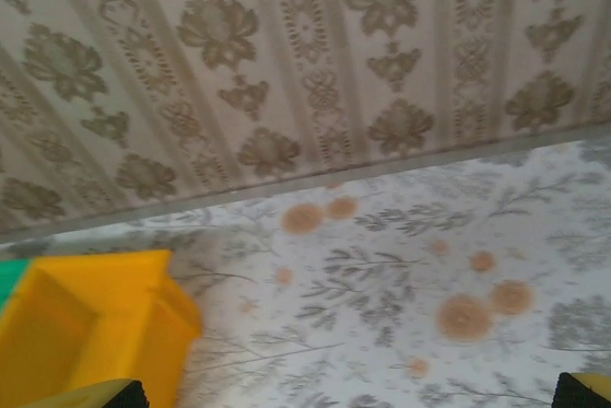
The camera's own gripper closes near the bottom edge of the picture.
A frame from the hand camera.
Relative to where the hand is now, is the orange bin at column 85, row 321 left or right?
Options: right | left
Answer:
left
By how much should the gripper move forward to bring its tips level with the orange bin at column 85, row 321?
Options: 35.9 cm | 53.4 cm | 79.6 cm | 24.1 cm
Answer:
24.1 cm
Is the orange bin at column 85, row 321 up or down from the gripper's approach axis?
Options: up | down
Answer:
down
